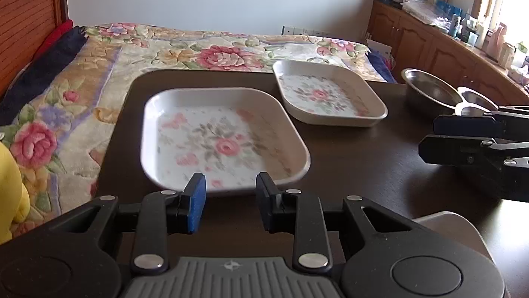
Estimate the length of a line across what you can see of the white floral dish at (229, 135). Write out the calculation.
Physical size ≈ 14.9 cm
Edge pixels: (141, 140), (302, 140)
Size in the image = 302 - 141 = 161 px
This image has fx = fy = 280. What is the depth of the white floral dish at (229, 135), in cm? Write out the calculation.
Depth = focal length × physical size / size in the image = 280 × 14.9 / 161 = 25.9 cm
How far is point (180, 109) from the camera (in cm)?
30.8
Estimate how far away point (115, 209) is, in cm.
8.2
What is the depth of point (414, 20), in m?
1.479
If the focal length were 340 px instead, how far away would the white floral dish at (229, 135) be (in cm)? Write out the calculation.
Depth = focal length × physical size / size in the image = 340 × 14.9 / 161 = 31.5 cm
